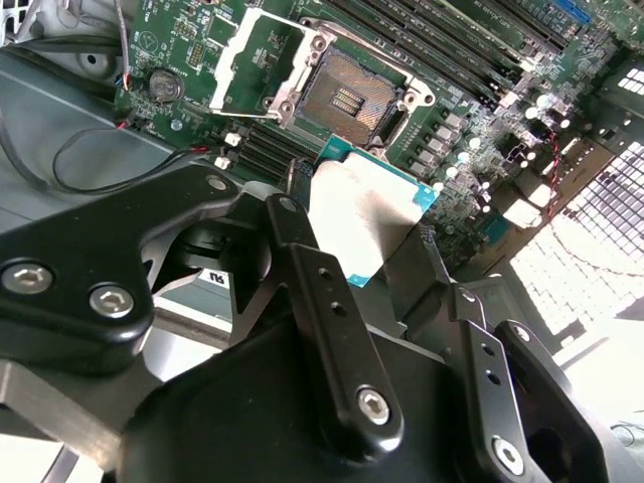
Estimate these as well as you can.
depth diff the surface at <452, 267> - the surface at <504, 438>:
283 millimeters
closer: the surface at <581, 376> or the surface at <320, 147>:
the surface at <581, 376>
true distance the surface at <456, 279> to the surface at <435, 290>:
229 millimeters
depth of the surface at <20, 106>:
247 millimeters
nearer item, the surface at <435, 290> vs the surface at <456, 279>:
the surface at <435, 290>
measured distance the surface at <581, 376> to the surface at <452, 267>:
140 millimeters
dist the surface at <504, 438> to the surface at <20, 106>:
307 millimeters
